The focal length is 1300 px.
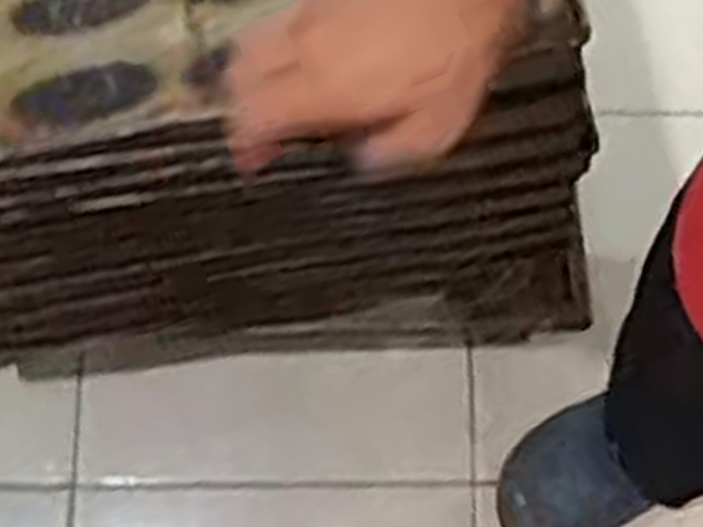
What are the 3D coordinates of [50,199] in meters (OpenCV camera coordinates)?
(-0.189, -0.041, 0.819)

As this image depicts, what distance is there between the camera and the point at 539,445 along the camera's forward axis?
133.8 centimetres

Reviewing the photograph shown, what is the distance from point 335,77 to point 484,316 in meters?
0.68

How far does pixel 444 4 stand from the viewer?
572mm

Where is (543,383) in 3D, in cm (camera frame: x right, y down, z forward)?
(19.8, 12.3, 134.9)

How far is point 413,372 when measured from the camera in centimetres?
136.0

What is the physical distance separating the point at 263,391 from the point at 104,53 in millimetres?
596

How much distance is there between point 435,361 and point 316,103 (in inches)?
30.39

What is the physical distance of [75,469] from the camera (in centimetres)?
134.4

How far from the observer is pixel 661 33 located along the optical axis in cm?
154.4

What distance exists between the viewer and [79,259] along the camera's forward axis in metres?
0.97

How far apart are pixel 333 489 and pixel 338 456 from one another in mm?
33

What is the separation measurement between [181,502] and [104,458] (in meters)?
0.09

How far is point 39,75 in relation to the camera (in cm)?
82.6

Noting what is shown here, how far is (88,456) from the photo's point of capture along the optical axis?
1347mm

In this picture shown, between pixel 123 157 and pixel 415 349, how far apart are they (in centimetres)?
61.8

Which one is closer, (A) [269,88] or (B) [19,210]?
(A) [269,88]

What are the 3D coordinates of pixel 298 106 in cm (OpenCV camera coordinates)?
(-2.5, -7.5, 61.8)

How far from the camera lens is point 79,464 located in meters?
1.34
